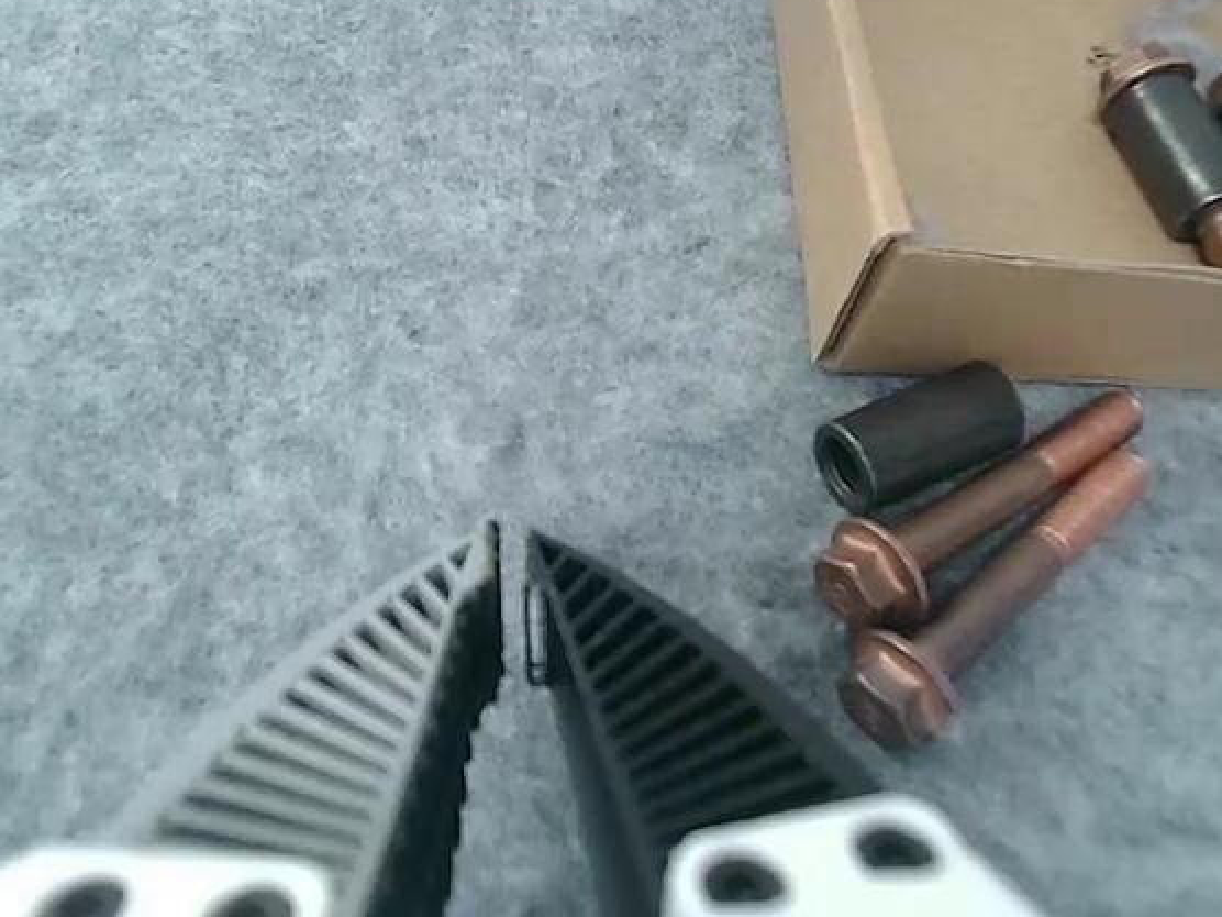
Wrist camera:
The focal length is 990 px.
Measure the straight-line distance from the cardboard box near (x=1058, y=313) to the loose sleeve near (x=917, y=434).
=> Approximately 3.5 centimetres.
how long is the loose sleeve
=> Estimated 3.8 centimetres.
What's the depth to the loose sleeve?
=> Somewhere near 17.3 centimetres.
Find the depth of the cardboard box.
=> 17.9 centimetres, roughly.
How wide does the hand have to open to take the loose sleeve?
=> My estimate is 1.8 centimetres.
